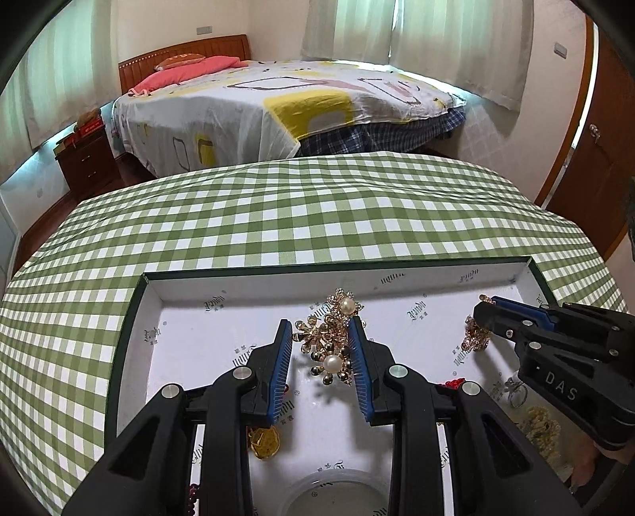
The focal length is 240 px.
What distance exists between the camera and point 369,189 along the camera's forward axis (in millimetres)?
257

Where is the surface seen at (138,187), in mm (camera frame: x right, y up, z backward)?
(-324, 140, -327)

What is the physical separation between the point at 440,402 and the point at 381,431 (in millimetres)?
73

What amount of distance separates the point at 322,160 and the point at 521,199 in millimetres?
407

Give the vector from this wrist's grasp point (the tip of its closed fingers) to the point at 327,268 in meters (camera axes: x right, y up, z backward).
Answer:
(0.004, 0.033, -0.025)

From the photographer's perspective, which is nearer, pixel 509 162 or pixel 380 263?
pixel 380 263

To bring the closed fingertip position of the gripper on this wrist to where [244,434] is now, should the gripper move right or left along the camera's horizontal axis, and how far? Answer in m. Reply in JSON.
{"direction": "left", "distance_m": 0.022}

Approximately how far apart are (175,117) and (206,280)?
65.6 cm

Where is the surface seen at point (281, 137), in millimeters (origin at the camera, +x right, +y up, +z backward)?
(-63, 208, -353)

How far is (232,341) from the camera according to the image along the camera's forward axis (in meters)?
0.151

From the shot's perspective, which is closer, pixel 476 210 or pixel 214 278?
pixel 214 278

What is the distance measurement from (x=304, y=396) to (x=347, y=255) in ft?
0.395

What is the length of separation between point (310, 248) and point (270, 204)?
75mm

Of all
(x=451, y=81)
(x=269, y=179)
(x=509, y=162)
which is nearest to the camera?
(x=269, y=179)

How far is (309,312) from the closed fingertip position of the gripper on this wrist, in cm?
3.8

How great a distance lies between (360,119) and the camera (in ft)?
1.596

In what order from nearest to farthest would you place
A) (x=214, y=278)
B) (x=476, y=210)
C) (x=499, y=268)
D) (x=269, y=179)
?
(x=214, y=278) < (x=499, y=268) < (x=476, y=210) < (x=269, y=179)

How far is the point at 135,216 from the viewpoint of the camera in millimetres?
231

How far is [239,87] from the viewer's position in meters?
0.449

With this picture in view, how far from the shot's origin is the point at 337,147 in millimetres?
488

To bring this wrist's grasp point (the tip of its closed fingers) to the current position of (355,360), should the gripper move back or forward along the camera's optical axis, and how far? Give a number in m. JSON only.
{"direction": "back", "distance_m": 0.036}

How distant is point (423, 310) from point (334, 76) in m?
0.865

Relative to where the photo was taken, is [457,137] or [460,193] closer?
[460,193]

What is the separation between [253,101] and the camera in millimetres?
341

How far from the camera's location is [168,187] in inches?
12.29

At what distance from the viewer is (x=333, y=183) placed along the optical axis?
0.292 m

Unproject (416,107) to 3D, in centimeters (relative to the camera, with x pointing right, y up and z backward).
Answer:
(35.8, 58.7, -71.5)
